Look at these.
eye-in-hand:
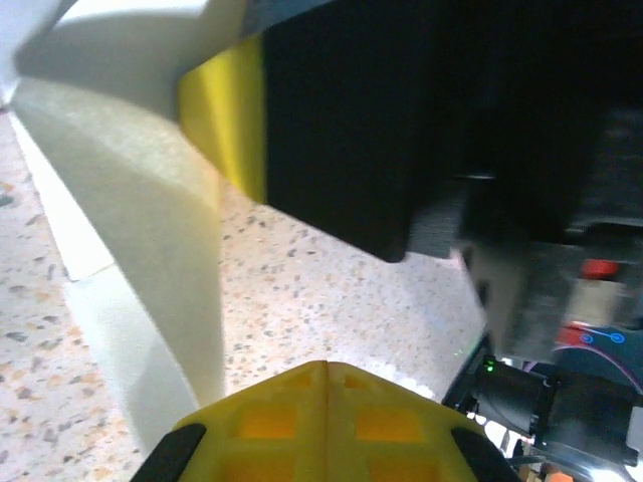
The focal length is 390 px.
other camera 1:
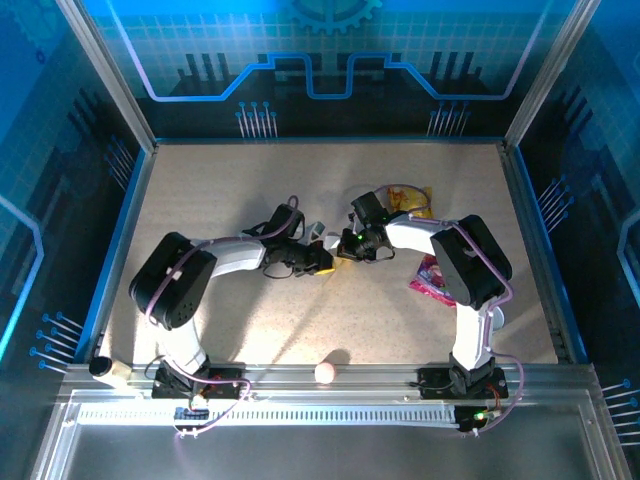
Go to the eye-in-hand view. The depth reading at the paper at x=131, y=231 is 10 centimetres.
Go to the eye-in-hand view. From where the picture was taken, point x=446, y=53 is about 7 centimetres away.
